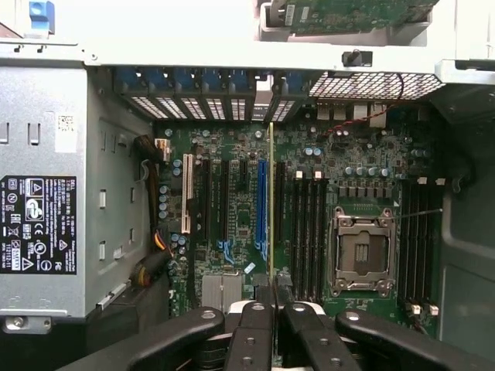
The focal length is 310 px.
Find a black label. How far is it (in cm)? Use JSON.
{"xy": [39, 204], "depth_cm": 19.5}
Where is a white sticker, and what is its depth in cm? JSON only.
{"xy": [66, 134], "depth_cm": 19.4}
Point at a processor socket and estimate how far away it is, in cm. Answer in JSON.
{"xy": [361, 256], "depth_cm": 34.2}
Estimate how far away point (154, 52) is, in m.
0.188
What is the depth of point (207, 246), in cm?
34.2
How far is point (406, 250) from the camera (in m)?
0.342
